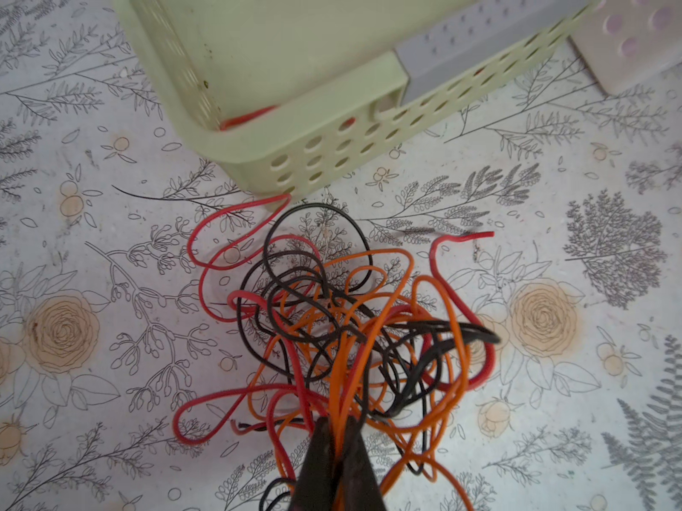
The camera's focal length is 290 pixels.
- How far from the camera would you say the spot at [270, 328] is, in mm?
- Roughly 153 mm from the viewpoint.
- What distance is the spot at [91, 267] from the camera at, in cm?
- It's roughly 15.4 cm from the lens.
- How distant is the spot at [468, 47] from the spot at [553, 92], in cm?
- It comes to 13.7 cm.
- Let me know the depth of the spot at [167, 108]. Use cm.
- 8.0 cm, roughly.
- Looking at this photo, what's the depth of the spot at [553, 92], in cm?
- Estimated at 18.1 cm.
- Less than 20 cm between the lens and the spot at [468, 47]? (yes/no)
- Yes.
